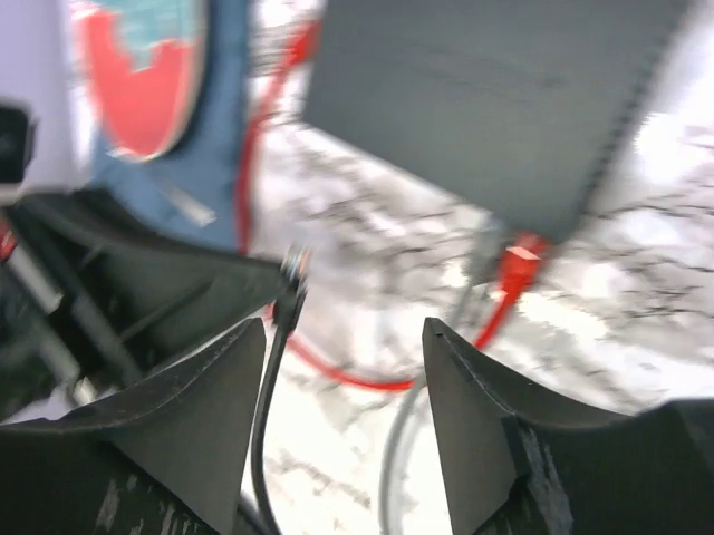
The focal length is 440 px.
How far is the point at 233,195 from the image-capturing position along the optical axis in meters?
0.322

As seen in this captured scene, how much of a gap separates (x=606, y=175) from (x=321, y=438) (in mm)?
257

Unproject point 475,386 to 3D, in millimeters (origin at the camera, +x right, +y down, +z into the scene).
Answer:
(23, 23, 87)

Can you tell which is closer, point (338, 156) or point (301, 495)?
point (338, 156)

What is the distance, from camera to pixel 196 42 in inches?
11.40

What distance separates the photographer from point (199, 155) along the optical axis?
0.343 metres

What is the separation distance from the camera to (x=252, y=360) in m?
0.130

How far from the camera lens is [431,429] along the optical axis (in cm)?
25.5

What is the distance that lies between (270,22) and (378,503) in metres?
0.326

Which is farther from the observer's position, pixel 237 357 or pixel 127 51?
pixel 127 51

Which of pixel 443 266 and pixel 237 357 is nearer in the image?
pixel 237 357

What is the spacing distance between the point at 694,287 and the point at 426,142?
0.118m

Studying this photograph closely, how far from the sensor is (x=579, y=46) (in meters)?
0.148

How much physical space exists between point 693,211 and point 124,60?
17.61 inches

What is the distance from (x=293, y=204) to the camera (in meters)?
0.298

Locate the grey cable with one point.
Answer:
(393, 457)

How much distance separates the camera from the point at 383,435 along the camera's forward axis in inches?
11.11

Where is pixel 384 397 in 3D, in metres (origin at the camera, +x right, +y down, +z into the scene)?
(0.015, 0.080, 0.275)
